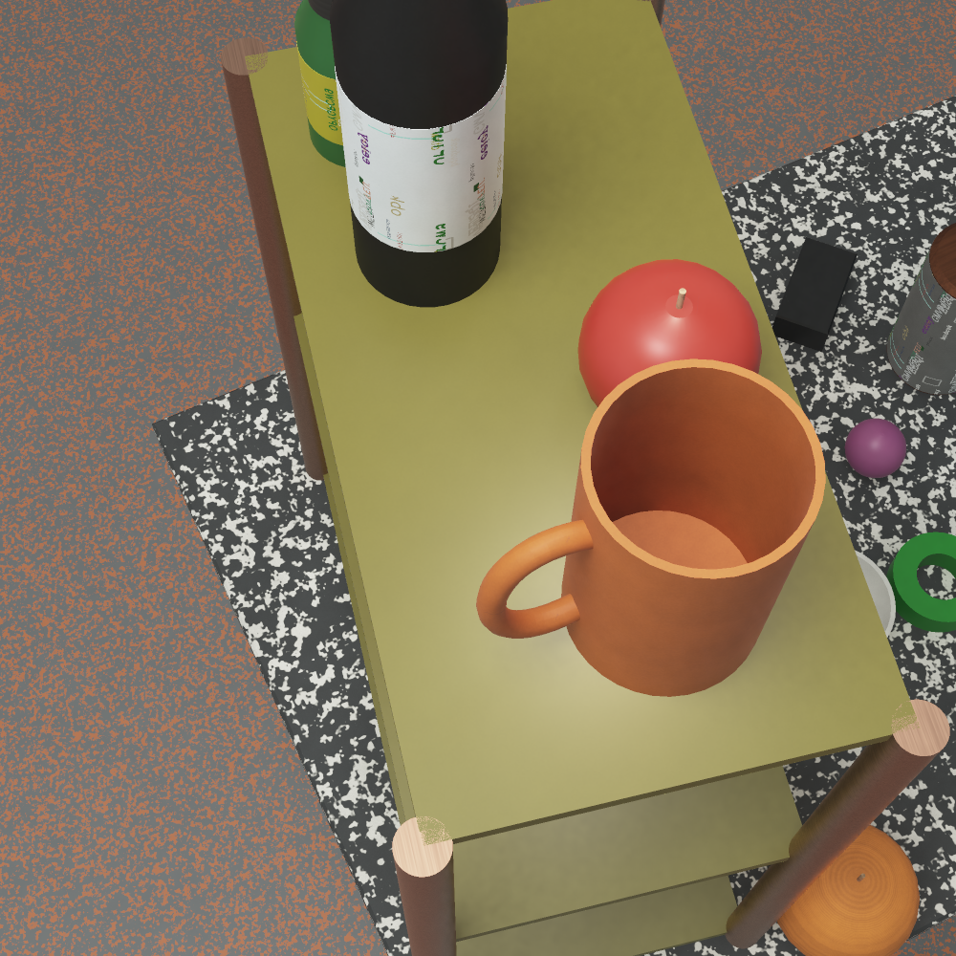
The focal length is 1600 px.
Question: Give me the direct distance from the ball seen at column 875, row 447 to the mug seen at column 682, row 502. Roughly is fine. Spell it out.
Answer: Nineteen inches.

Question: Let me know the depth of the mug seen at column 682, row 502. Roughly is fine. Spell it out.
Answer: Twenty-four inches.

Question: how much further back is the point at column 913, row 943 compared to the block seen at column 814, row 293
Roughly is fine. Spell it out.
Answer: Twenty-six inches.

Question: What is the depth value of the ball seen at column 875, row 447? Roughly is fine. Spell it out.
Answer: Forty-one inches.

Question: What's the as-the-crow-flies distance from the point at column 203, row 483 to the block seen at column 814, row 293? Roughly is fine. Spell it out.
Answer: Seventeen inches.

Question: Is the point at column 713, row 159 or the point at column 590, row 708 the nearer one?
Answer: The point at column 590, row 708.

